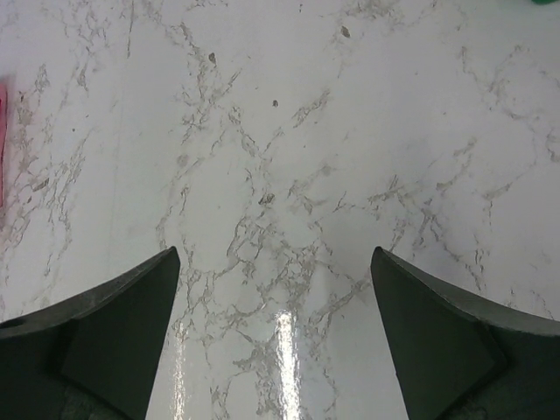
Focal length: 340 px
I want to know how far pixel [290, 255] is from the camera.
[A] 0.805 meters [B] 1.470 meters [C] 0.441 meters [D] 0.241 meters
[D] 0.241 meters
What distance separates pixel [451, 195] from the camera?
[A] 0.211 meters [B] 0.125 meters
[A] 0.211 meters
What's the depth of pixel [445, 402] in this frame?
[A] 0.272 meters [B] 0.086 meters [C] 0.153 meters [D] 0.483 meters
[B] 0.086 meters
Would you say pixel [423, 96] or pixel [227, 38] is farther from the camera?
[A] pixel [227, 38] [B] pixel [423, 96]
[A] pixel [227, 38]
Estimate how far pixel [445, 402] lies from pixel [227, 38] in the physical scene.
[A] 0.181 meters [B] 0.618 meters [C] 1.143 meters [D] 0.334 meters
[D] 0.334 meters
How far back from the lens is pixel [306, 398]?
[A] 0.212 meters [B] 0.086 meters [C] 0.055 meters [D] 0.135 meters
[A] 0.212 meters
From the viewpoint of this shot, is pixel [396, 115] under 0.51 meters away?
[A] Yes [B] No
[A] Yes
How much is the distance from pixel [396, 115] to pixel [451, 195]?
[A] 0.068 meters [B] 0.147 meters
[A] 0.068 meters
